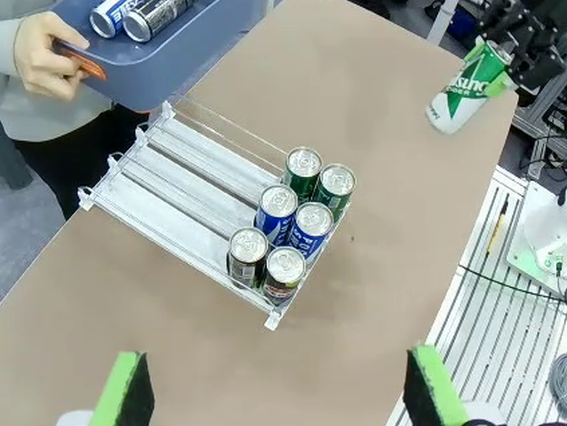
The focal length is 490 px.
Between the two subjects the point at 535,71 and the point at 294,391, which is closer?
the point at 535,71

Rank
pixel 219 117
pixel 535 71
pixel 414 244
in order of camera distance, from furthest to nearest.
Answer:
pixel 219 117 > pixel 414 244 > pixel 535 71

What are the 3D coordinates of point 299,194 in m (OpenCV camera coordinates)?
(0.024, -0.027, 0.716)

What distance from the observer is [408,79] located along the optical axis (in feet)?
3.25

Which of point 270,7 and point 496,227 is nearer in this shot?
point 496,227

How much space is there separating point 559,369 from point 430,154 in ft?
1.74

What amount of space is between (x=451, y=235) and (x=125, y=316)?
567mm

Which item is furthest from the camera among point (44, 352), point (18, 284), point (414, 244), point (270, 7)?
point (270, 7)

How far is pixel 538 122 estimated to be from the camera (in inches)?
81.34

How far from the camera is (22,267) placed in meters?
1.57

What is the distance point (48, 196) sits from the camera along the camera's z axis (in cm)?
171.6

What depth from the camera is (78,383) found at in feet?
2.07

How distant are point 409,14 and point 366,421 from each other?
7.989ft

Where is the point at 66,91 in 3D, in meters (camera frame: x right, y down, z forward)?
(-0.265, -0.147, 0.535)

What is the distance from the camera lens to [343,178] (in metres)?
0.68

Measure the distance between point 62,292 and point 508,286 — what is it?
864mm

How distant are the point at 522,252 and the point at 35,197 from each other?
166.3 cm

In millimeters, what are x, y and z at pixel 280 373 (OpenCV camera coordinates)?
(-4, 235, 682)

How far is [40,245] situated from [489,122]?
1523 millimetres

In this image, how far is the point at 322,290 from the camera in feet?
2.46

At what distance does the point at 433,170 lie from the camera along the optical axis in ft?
2.91

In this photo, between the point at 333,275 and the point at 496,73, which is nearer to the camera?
the point at 496,73

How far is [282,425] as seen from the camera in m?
0.65
